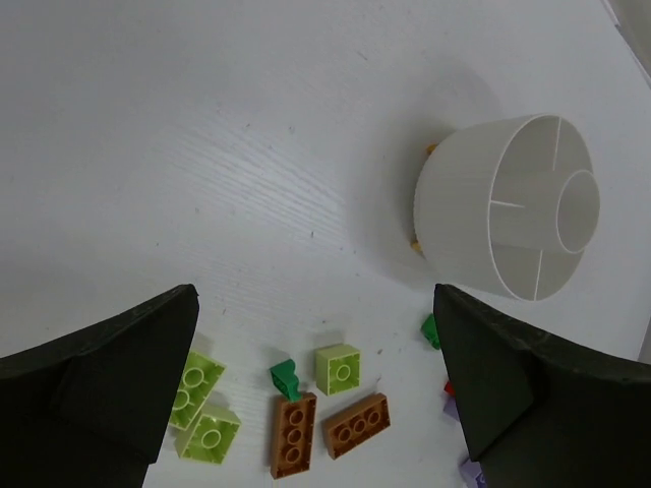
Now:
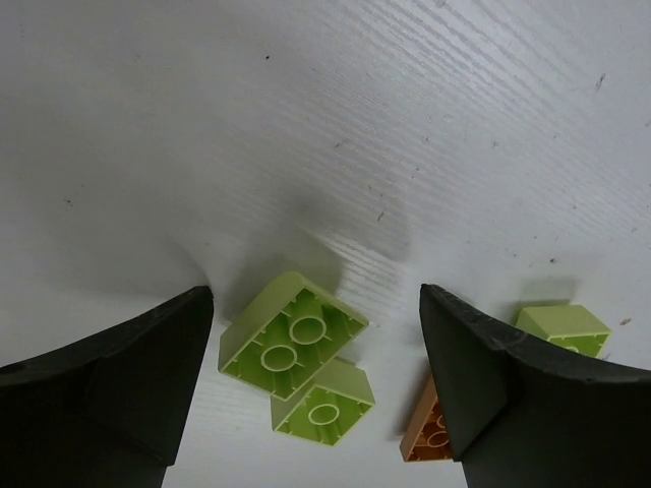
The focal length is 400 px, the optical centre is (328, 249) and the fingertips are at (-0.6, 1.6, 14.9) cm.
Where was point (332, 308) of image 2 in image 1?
[205, 361]
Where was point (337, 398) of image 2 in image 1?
[217, 423]
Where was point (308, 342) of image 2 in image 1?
[194, 385]
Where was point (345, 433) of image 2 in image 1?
[226, 451]
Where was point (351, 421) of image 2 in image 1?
[229, 441]
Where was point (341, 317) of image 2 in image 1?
[211, 367]
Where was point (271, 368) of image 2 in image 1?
[174, 406]
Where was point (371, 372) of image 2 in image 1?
[238, 412]
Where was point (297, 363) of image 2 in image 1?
[189, 402]
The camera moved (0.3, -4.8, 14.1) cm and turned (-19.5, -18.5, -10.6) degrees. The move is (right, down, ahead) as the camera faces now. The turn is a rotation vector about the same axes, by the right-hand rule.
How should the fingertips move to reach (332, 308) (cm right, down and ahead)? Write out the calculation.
Match in image 1: (205, 361)
Lens distortion: small
Corrected for the turn = (205, 361) rotated by (19.5, 18.5, 10.6) degrees = (335, 209)
Shift in y = 209 - 308 = -99 px
Pixels from centre = 209 - 249 = -40 px
Depth = (focal length * move down - pixels from centre * move ahead) / shift = (400 * (-4.8) - (-40) * 14.1) / (-99) = (-1920 - (-564)) / (-99) = -1356 / (-99) = 13.7 cm
Right of the camera = (x - centre x) * depth / focal length = (332 - 328) * 13.7 / 400 = 0.1 cm
Down from the camera = (y - centre y) * depth / focal length = (308 - 249) * 13.7 / 400 = 2.0 cm
Offset = (right, down, depth) - fingertips = (0.1, 2.0, 13.7) - (-0.6, 1.6, 14.9) = (0.7, 0.4, -1.2) cm
Between the fingers? yes
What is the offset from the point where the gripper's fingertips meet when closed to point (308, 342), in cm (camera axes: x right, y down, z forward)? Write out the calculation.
Match in image 1: (194, 385)
Lens distortion: small
Corrected for the turn = (194, 385) rotated by (19.5, 18.5, 10.6) degrees = (323, 228)
Shift in y = 228 - 342 = -114 px
Pixels from centre = 228 - 249 = -21 px
Depth = (focal length * move down - pixels from centre * move ahead) / shift = (400 * (-4.8) - (-21) * 14.1) / (-114) = (-1920 - (-296.1)) / (-114) = -1623.9 / (-114) = 14.2 cm
Right of the camera = (x - centre x) * depth / focal length = (308 - 328) * 14.2 / 400 = -0.7 cm
Down from the camera = (y - centre y) * depth / focal length = (342 - 249) * 14.2 / 400 = 3.3 cm
Offset = (right, down, depth) - fingertips = (-0.7, 3.3, 14.2) - (-0.6, 1.6, 14.9) = (-0.1, 1.7, -0.7) cm
Between the fingers? yes
